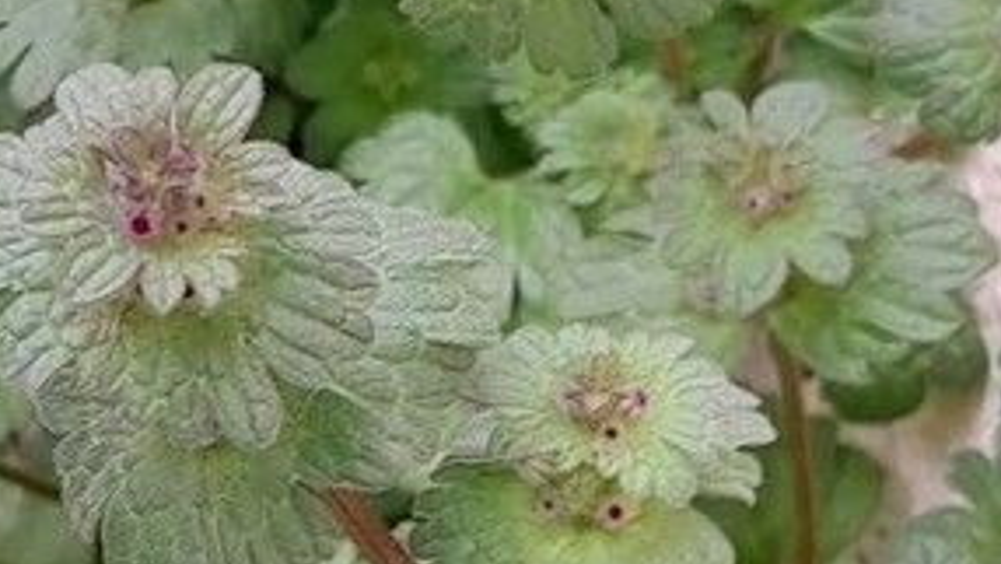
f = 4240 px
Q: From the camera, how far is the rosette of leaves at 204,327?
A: Close to 231 mm.
